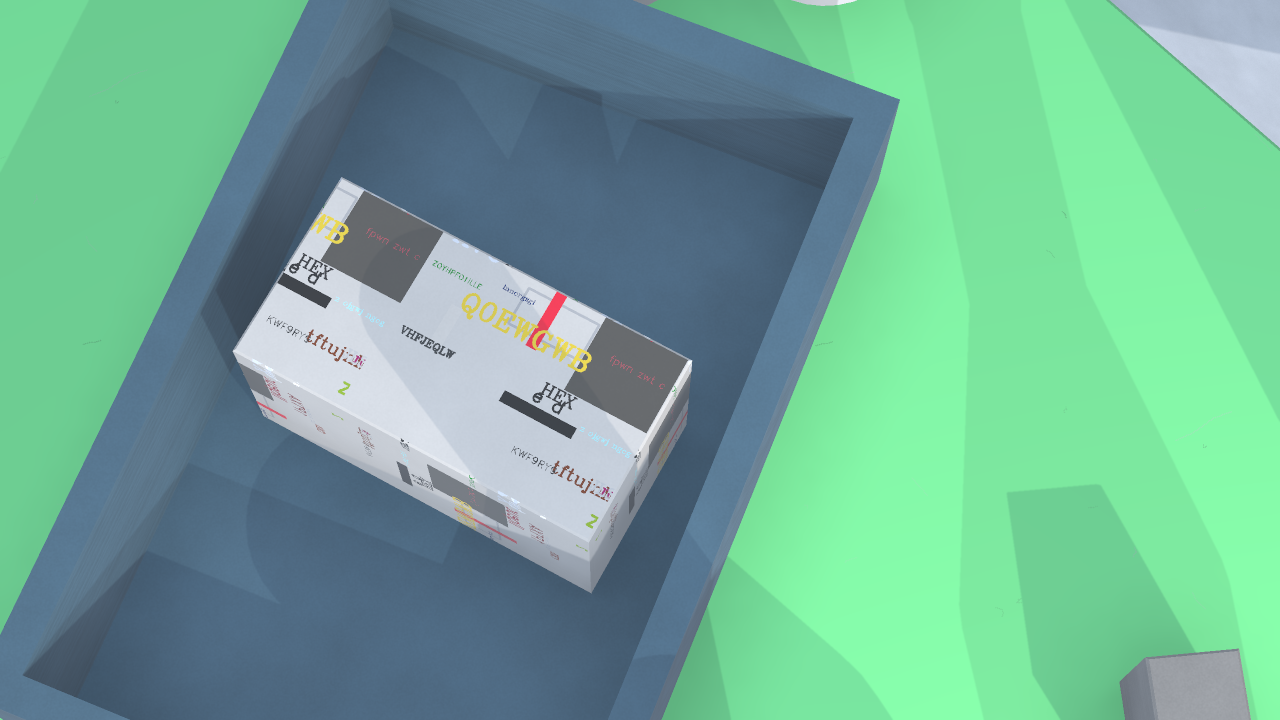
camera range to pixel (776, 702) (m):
0.872
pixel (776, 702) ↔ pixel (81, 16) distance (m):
0.362
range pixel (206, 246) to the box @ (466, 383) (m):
0.100
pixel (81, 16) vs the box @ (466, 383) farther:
pixel (81, 16)
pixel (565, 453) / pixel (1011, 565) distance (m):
0.175
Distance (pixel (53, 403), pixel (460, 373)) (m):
0.171
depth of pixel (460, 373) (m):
0.821
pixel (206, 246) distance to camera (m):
0.840
